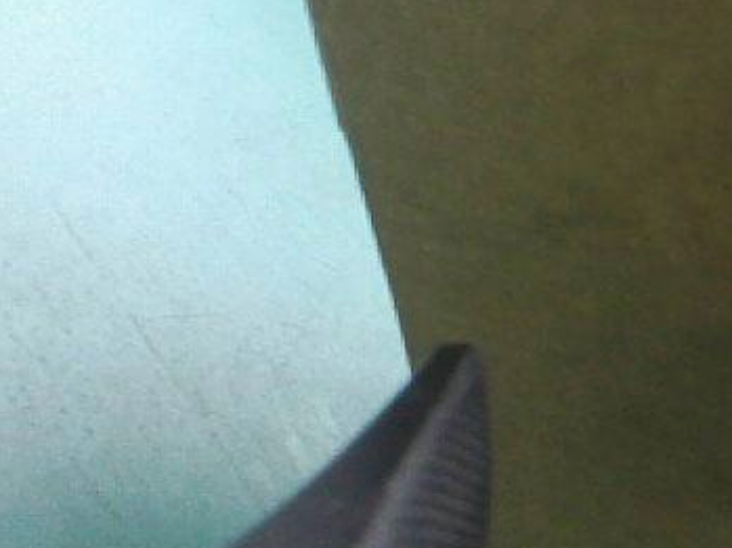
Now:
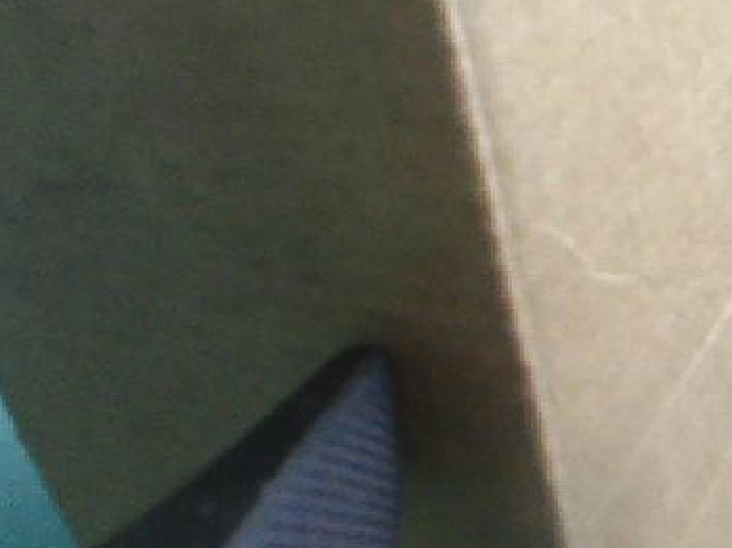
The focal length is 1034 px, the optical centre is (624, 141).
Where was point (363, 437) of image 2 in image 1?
on the gripper
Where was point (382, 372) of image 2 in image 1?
on the gripper
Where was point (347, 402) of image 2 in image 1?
on the gripper
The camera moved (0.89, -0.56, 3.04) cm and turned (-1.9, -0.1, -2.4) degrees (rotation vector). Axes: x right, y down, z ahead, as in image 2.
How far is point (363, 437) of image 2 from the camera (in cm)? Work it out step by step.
In image 1: it moves with the camera, so can't triangulate
Depth by eye ≈ 10.4 cm
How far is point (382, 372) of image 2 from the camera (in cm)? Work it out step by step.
In image 1: it moves with the camera, so can't triangulate
Depth by eye ≈ 11.1 cm
